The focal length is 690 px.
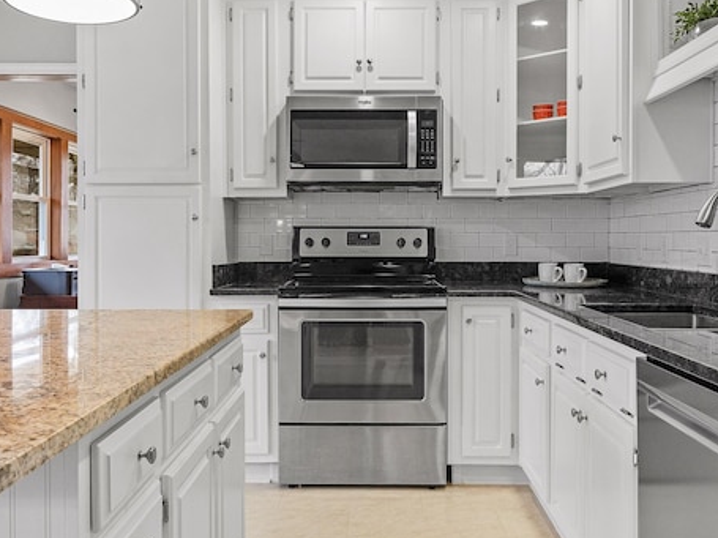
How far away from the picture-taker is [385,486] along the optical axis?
327 cm

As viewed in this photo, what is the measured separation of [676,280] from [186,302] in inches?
85.6

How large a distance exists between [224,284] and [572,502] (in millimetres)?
1962

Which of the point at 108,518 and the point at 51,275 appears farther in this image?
the point at 51,275

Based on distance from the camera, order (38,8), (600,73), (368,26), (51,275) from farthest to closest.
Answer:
1. (51,275)
2. (368,26)
3. (600,73)
4. (38,8)

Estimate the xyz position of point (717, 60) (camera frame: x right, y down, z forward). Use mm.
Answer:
(1042, -607, 2022)

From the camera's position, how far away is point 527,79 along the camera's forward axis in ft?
11.4

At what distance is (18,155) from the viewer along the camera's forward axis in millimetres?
6070

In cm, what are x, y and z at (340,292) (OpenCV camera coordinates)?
(-9, 11, 321)

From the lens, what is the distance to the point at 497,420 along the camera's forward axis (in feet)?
10.8

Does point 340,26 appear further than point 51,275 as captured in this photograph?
No

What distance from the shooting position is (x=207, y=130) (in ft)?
10.7

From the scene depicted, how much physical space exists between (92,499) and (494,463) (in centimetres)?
258

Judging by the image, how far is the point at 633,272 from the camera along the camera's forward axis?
11.2ft

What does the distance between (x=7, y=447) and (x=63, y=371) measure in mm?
486

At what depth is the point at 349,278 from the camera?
3695 mm

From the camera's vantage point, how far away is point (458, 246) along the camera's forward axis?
12.7 ft

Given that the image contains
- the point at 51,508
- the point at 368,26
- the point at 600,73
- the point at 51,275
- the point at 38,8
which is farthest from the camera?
the point at 51,275

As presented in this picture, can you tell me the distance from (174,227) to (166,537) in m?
2.08

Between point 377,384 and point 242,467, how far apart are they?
3.71ft

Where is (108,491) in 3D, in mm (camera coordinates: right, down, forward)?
(-387, 343, 1070)

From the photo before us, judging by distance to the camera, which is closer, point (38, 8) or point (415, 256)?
point (38, 8)

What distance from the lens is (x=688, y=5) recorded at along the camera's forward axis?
250 cm
